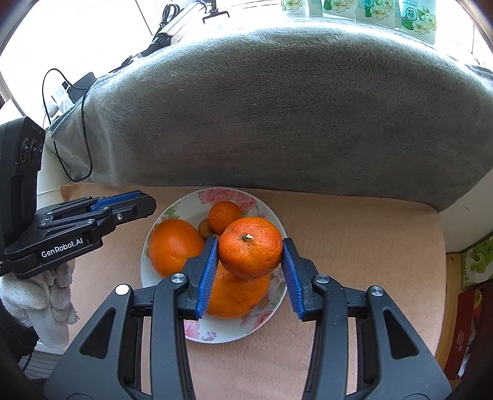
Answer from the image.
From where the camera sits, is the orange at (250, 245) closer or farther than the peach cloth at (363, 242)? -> closer
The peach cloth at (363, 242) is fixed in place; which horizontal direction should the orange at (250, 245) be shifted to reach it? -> right
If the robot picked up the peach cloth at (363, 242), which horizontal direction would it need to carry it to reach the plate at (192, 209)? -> left
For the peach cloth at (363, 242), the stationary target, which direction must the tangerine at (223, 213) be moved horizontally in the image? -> right
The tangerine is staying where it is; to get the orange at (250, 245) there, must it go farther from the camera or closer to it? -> farther
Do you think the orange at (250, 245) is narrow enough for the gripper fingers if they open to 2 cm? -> no
